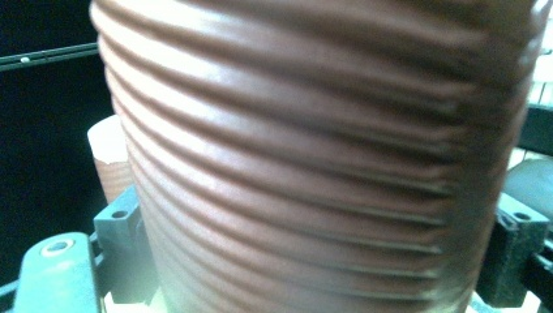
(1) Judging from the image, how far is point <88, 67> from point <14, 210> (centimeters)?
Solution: 58.1 centimetres
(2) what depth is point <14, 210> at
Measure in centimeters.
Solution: 100.9 centimetres
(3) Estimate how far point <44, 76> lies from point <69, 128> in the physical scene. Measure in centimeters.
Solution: 19.7 centimetres
